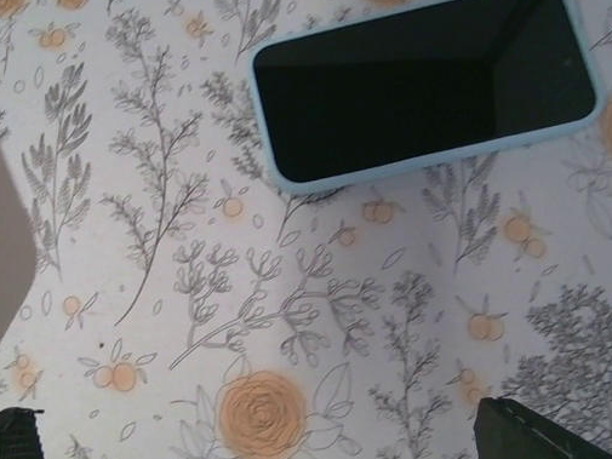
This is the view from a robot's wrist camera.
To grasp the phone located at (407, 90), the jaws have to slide right.
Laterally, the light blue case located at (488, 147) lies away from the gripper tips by 0.100 meters right.
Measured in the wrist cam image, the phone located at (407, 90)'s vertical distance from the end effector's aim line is 0.036 meters up.
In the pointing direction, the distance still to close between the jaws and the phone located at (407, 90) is 0.175 meters.
